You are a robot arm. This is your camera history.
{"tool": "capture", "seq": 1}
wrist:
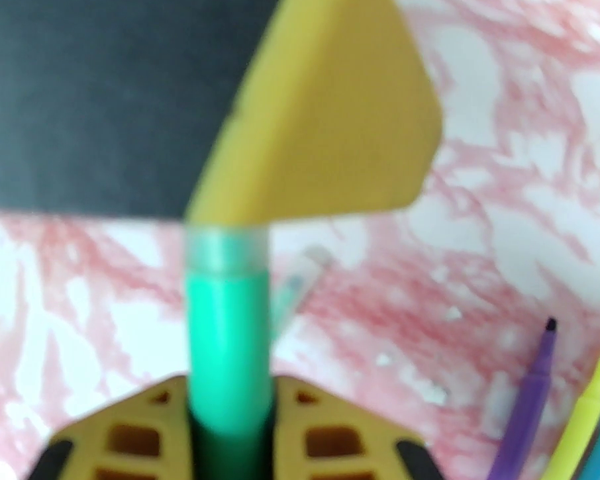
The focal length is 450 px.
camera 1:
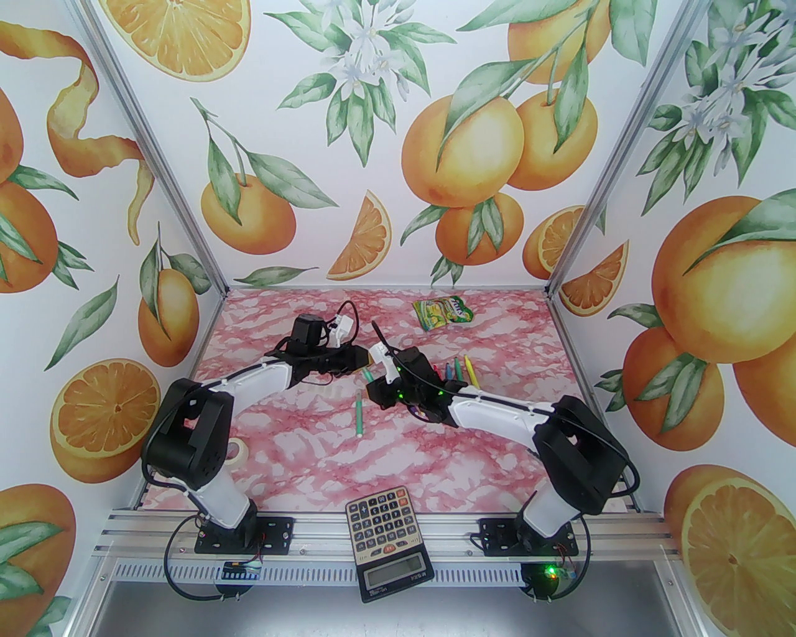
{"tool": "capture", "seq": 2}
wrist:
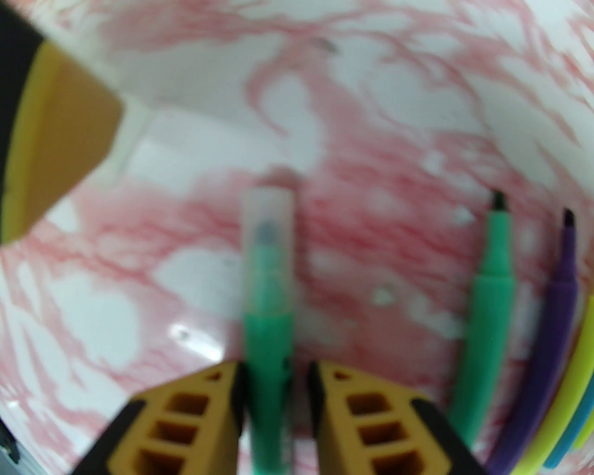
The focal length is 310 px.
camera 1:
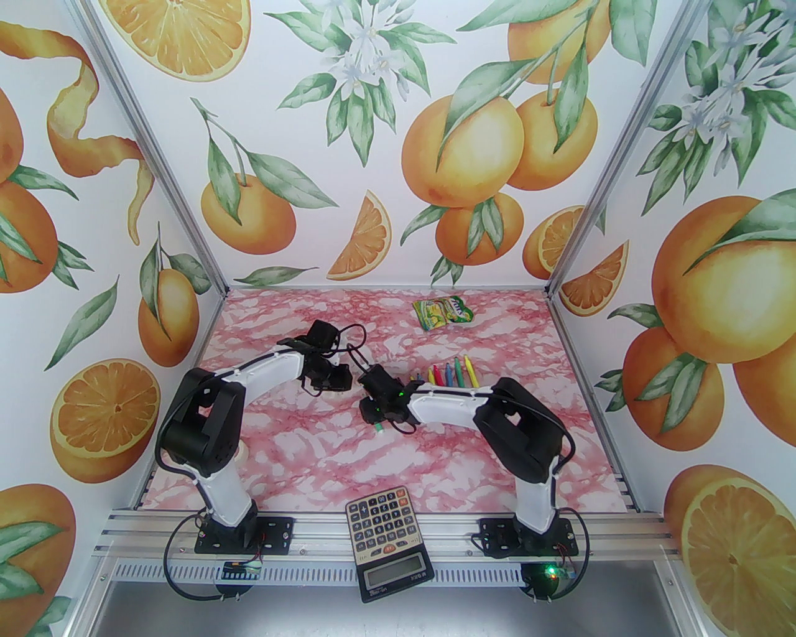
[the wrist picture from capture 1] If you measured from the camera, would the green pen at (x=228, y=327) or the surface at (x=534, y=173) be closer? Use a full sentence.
Of the surface at (x=534, y=173) and the green pen at (x=228, y=327), the one nearer the lens is the green pen at (x=228, y=327).
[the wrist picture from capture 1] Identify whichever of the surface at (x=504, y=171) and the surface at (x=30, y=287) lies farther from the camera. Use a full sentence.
Of the surface at (x=504, y=171) and the surface at (x=30, y=287), the one with the larger depth is the surface at (x=30, y=287).
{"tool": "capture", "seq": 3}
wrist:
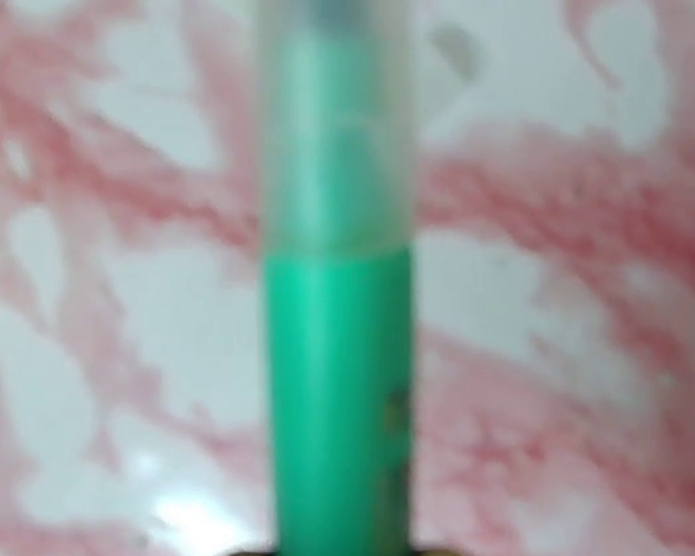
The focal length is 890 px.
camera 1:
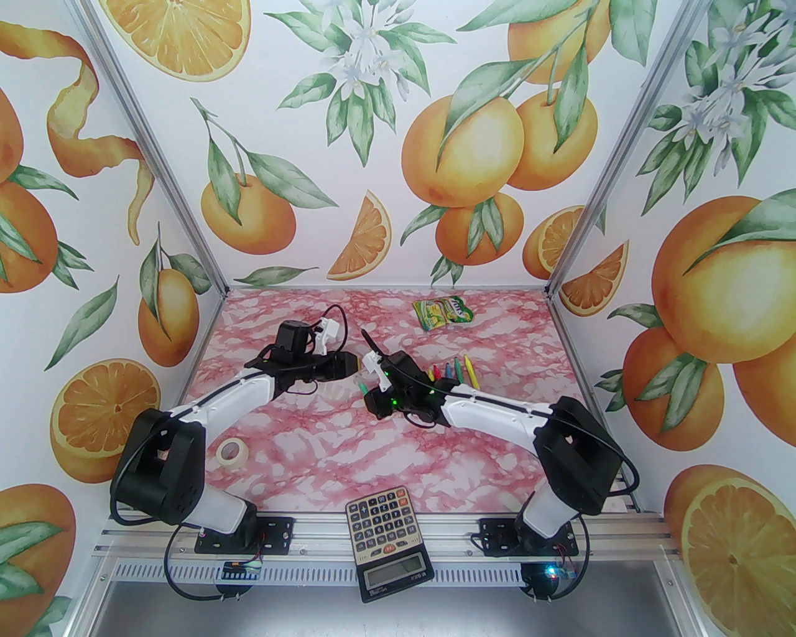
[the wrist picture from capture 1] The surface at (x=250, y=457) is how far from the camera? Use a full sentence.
Along the camera's viewing axis, the surface at (x=250, y=457) is 2.9 inches out.
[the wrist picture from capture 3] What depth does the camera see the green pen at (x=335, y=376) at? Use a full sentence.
The distance from the camera to the green pen at (x=335, y=376) is 3.2 inches.
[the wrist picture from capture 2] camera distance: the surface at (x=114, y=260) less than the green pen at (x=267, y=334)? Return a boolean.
false
